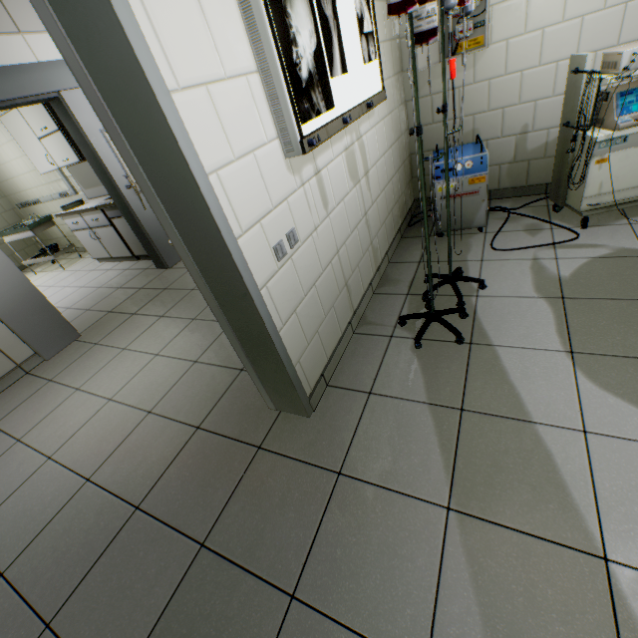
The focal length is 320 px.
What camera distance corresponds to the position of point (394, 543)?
4.20ft

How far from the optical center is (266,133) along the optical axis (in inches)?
55.2

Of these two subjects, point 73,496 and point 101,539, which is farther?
point 73,496

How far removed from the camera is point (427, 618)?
1091 millimetres

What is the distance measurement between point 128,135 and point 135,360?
90.5 inches

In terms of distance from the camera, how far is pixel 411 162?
11.8ft

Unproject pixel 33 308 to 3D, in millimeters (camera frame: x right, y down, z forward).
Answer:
(-2859, -105, 3193)

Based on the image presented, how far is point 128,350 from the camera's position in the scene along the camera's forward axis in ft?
10.0

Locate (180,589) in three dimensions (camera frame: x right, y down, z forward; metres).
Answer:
(-0.59, 1.15, 1.36)

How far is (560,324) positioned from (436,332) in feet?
2.31

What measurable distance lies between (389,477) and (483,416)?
1.86ft

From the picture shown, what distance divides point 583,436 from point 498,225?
2.19m

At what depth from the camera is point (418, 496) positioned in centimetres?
139

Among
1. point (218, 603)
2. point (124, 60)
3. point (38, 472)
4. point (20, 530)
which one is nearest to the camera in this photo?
point (124, 60)

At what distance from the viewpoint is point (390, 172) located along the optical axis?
116 inches

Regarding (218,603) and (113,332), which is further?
(113,332)

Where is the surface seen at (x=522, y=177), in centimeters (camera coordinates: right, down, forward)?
(208, -144, 325)

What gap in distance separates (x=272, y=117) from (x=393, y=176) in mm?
1912

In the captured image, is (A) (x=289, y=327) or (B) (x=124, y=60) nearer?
(B) (x=124, y=60)

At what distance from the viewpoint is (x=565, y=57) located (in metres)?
2.61

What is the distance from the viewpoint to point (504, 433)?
1.50 m

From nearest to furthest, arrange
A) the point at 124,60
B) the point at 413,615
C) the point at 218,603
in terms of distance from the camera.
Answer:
the point at 124,60
the point at 413,615
the point at 218,603

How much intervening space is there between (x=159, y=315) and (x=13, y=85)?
2.43 metres
